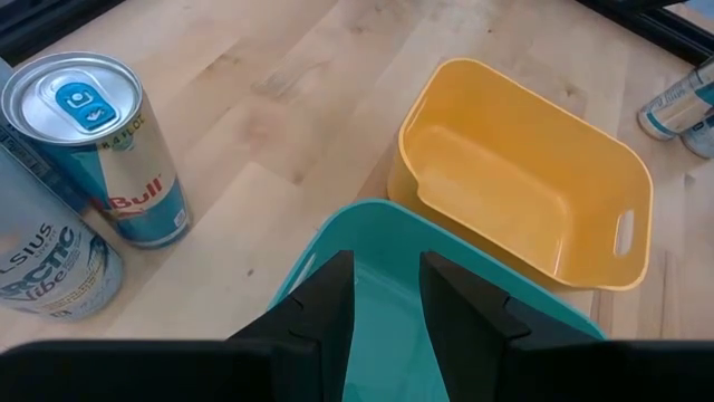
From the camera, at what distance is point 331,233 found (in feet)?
0.74

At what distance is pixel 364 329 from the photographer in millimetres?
268

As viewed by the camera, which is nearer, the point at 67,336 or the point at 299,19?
the point at 67,336

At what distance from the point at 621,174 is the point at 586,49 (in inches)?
11.53

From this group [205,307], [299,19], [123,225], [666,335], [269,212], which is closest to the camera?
[123,225]

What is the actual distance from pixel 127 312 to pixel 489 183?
0.32m

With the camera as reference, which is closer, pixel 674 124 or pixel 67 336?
pixel 67 336

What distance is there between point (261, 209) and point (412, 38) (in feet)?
0.94

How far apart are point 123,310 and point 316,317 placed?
0.23 m

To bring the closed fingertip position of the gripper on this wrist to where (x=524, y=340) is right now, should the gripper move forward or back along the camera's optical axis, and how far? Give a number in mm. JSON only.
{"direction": "back", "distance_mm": 52}

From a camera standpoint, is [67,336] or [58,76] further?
[67,336]

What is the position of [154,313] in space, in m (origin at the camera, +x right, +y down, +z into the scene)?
(-0.139, 0.073, 0.243)

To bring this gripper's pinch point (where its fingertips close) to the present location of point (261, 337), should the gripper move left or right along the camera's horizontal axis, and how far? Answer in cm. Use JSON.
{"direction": "left", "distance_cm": 2.6}

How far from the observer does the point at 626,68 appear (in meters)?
0.52

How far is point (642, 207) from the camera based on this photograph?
290mm

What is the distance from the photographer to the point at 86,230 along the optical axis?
0.20 m

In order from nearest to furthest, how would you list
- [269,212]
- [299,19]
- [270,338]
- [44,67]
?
1. [270,338]
2. [44,67]
3. [269,212]
4. [299,19]

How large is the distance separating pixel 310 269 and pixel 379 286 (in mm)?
80

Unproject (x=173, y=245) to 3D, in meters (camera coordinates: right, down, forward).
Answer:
(-0.137, 0.030, 0.265)

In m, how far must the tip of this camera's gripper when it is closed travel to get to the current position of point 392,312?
0.18

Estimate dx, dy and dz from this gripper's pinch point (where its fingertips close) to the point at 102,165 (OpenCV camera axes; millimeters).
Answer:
(-129, -37, 56)

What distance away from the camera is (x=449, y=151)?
1.195 ft

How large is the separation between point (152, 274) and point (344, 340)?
0.22m

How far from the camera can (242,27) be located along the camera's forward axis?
0.38 m

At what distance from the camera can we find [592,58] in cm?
50.7

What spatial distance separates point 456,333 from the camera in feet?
0.27

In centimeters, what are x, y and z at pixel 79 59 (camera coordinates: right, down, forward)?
(-13.0, -6.7, 16.6)
